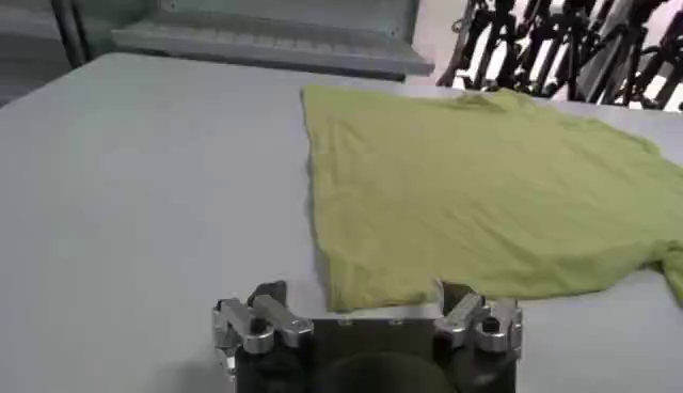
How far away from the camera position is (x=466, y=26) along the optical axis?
3.051ft

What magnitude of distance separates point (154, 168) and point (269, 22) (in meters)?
1.11

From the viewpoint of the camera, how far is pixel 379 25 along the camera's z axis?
52.04 inches

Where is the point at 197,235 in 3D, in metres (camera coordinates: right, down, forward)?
(-0.103, 0.025, 0.251)

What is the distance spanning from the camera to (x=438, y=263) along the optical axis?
25.9cm

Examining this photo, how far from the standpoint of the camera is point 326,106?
49.3 centimetres

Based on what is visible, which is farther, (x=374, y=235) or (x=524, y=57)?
(x=524, y=57)

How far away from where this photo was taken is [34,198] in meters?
0.26

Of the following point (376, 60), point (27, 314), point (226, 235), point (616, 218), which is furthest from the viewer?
point (376, 60)

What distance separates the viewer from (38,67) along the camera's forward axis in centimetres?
123.8

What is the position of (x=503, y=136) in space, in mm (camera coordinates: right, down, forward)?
(223, -90, 487)

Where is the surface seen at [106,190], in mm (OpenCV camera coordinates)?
(-189, -8, 280)

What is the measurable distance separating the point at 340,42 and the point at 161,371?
1.16 m

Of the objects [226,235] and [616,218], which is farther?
[616,218]

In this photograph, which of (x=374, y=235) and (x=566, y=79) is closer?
(x=374, y=235)

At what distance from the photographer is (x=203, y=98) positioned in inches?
18.23

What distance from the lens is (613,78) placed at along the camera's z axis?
4.333 ft

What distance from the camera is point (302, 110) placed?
472mm

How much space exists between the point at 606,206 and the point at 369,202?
0.26m

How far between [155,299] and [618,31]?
5.609ft

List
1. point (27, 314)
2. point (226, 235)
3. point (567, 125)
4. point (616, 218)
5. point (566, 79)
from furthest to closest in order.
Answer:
1. point (566, 79)
2. point (567, 125)
3. point (616, 218)
4. point (226, 235)
5. point (27, 314)

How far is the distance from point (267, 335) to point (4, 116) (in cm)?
41.2

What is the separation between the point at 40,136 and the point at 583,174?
0.59 m
